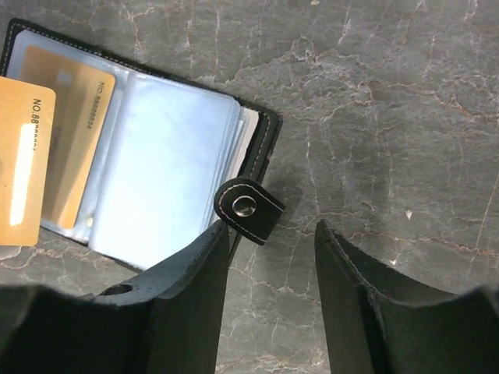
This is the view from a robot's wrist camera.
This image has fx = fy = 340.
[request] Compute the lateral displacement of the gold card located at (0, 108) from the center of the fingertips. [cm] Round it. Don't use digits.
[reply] Left: twelve centimetres
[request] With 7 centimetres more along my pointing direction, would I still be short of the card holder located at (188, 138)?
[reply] No
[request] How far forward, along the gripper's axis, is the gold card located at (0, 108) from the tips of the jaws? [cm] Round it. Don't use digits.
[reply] Four centimetres
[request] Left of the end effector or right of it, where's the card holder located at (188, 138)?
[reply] Left
